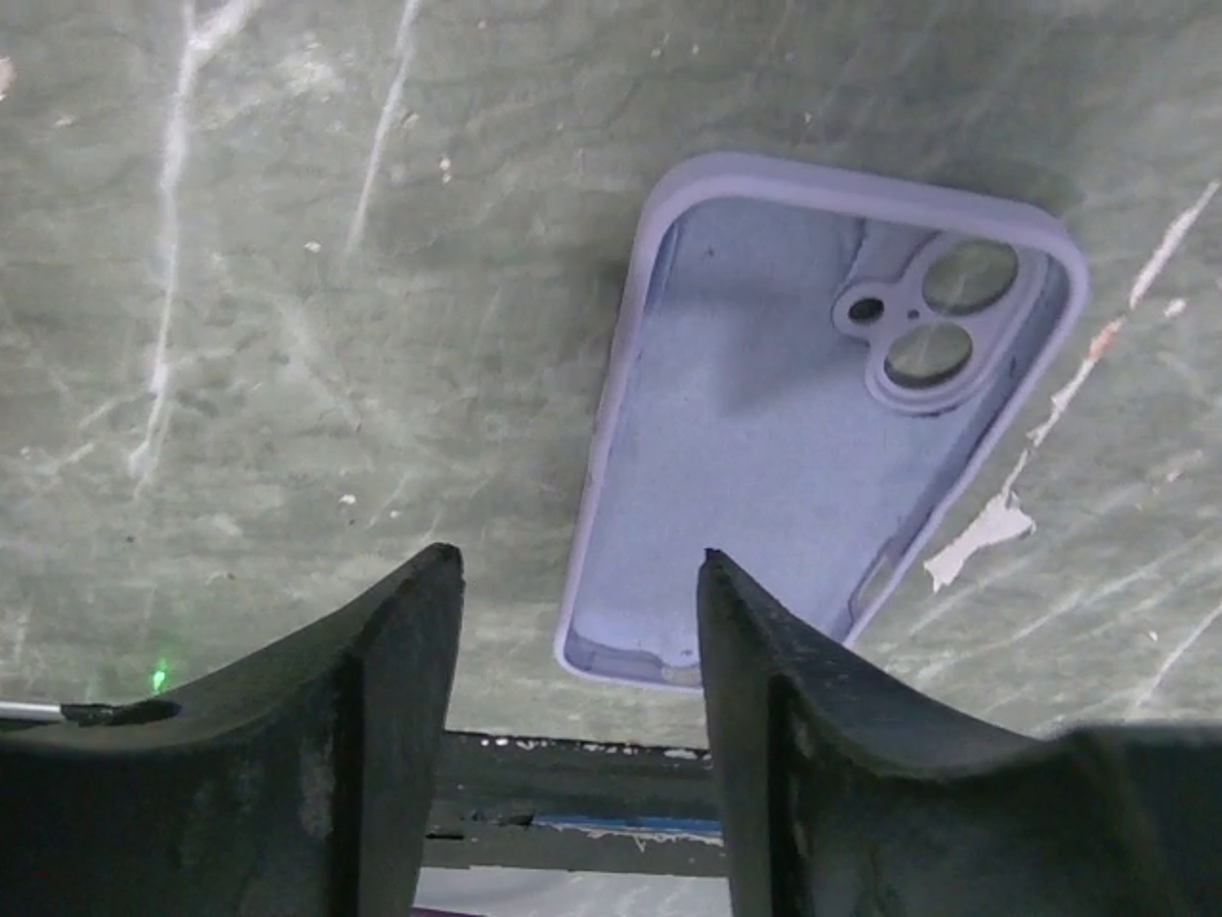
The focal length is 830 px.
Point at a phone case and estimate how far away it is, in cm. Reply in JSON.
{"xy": [852, 306], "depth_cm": 15.0}
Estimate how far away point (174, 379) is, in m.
0.168
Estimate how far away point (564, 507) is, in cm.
19.4
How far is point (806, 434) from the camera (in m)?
0.173
